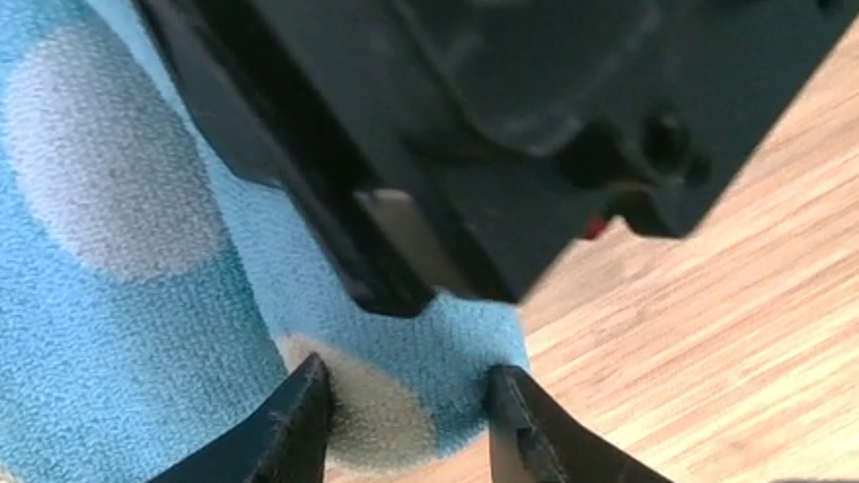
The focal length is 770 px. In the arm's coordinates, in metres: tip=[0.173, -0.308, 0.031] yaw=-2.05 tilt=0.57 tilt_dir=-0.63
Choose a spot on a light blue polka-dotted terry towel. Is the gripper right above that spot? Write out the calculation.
Light blue polka-dotted terry towel: pixel (49, 296)
Spot straight below the gripper: (414, 383)
Offset right in the image ≈ -0.070 m
Offset up in the image ≈ 0.016 m
Image right, in the arm's axes = (cos(yaw), sin(yaw)) = (cos(-2.05), sin(-2.05)) = (-0.461, -0.887)
Image up, in the arm's axes = (-sin(yaw), cos(yaw)) = (0.887, -0.461)
Move = offset right · image right + offset up · image up = -0.070 · (-0.461, -0.887) + 0.016 · (0.887, -0.461) = (0.046, 0.055) m
New position = tip + move = (0.173, -0.308) + (0.046, 0.055) = (0.219, -0.253) m
Length of the move = √(0.046² + 0.055²) = 0.072 m
Lined up (within 0.02 m)? 0.072 ≥ 0.02, so no
